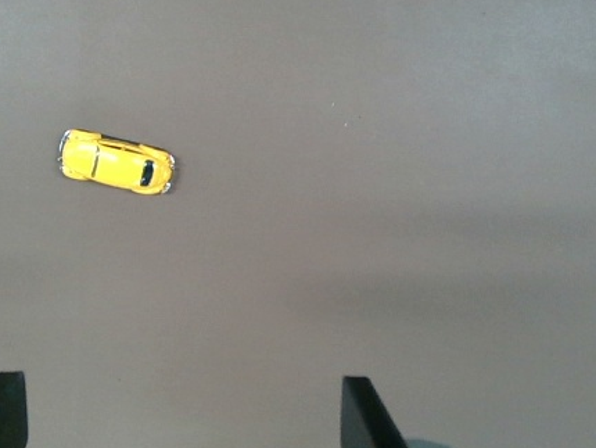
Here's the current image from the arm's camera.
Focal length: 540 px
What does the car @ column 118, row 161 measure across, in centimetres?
4.6 cm
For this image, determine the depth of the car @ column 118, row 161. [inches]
19.9 in
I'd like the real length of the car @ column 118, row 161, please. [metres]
0.114 m
